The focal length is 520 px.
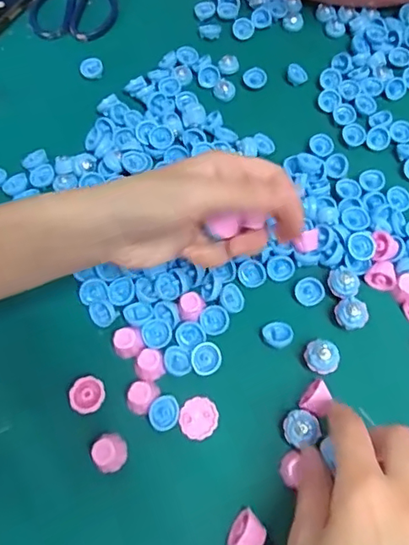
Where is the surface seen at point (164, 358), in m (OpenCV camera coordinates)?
(-0.025, 0.053, 0.356)

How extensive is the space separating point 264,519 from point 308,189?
210 mm

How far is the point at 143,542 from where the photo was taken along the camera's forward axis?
34.2 cm

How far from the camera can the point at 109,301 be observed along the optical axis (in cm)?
37.2

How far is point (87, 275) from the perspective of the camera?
0.376m

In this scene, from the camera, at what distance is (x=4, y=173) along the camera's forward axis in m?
0.415

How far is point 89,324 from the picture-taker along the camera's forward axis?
0.373m

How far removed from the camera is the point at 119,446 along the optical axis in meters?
0.344

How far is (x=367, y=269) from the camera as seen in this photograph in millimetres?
363

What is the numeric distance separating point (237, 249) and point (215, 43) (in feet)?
0.786

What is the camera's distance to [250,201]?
0.902 feet

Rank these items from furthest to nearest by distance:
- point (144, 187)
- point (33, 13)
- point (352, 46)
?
point (33, 13) → point (352, 46) → point (144, 187)

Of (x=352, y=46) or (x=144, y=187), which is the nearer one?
(x=144, y=187)

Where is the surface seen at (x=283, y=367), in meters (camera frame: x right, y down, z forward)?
(0.053, 0.061, 0.356)

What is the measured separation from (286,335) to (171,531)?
0.425 feet

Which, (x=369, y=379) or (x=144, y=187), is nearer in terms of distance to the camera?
(x=144, y=187)

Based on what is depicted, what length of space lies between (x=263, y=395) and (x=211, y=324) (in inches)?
2.20

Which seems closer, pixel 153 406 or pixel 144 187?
pixel 144 187

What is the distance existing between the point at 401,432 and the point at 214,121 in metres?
0.262

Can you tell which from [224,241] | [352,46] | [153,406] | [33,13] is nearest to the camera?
[224,241]

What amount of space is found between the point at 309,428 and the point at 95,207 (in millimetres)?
178

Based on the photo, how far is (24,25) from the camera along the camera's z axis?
1.581ft

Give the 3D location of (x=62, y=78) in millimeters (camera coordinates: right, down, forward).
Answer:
(-131, -180, 475)
